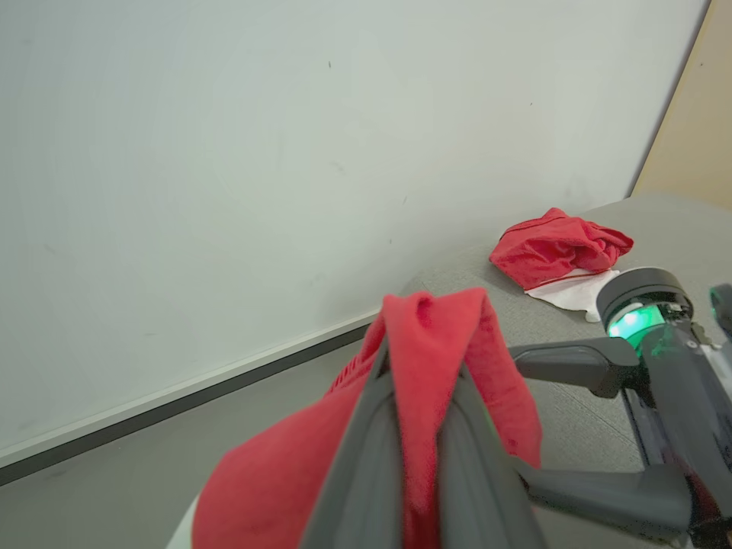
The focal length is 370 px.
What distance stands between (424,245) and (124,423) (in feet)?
2.34

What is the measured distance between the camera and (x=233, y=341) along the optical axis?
0.75 metres

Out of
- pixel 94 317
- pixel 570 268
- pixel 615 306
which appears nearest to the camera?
pixel 615 306

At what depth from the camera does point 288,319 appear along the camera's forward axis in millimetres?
801

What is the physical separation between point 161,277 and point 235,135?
252 mm

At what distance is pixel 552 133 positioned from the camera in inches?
40.25

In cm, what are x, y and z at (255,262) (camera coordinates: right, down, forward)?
(-19.7, -2.1, 70.2)

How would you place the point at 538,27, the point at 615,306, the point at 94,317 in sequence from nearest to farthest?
1. the point at 615,306
2. the point at 94,317
3. the point at 538,27

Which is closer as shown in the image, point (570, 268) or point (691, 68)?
point (570, 268)

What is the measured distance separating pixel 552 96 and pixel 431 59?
0.45m

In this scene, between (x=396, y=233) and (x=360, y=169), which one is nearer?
(x=360, y=169)

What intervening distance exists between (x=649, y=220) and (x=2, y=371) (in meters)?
1.18

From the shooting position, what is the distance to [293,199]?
684 mm

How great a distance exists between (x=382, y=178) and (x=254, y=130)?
0.884ft

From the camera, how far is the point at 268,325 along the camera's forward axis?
0.78 m

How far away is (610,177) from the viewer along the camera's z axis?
1363mm

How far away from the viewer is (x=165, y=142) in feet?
1.78

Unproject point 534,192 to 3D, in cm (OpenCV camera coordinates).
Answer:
(52.2, -25.6, 111.2)

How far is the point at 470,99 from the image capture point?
2.625ft

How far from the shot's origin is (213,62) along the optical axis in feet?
1.74

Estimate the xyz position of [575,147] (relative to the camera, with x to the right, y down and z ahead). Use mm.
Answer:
(662, -406, 1124)

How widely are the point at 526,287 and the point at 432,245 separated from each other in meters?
0.45

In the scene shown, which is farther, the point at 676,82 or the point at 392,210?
the point at 676,82
